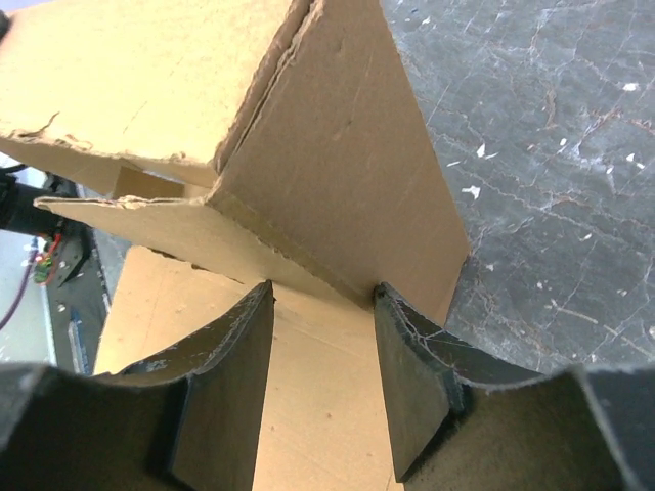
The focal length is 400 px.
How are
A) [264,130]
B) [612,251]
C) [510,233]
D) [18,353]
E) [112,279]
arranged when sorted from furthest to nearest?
[18,353] > [112,279] > [510,233] > [612,251] > [264,130]

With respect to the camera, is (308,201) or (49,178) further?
(49,178)

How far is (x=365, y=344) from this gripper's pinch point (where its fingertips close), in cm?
11.3

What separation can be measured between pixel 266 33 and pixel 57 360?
0.525m

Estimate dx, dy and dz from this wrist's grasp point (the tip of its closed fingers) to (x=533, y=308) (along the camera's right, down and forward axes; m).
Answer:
(0.108, 0.015, 0.055)

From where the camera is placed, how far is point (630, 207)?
0.189m

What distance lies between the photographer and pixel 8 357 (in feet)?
1.824

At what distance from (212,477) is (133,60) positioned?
0.103m

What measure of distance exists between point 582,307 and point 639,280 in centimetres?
2.6

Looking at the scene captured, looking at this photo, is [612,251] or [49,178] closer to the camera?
[612,251]

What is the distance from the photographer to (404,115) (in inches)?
4.97

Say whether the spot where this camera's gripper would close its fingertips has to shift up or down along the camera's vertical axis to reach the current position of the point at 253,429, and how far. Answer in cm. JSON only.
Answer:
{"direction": "down", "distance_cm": 2.9}

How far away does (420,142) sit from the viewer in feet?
0.459

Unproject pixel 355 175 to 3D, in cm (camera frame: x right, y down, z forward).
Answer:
(0.8, -2.0, 11.4)

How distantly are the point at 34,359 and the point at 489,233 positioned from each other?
567 millimetres

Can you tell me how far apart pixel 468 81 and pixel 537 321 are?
151 mm

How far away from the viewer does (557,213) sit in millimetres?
207

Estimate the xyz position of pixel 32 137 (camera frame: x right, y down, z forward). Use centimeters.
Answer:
(-8.7, -3.2, 11.6)

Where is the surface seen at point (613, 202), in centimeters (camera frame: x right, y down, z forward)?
(14.0, -2.2, 19.4)

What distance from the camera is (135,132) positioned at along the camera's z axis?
0.093m

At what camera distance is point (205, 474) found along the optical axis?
0.231 feet

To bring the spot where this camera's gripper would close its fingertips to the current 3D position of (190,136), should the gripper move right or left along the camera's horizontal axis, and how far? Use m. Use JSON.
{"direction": "left", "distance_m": 0.027}

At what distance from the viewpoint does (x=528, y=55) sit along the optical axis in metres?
0.231

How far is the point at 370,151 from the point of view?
4.61 inches

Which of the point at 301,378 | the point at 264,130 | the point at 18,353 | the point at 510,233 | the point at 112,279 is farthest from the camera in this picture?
the point at 18,353

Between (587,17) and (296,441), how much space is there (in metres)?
0.308

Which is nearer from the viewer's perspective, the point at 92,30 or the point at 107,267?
the point at 92,30
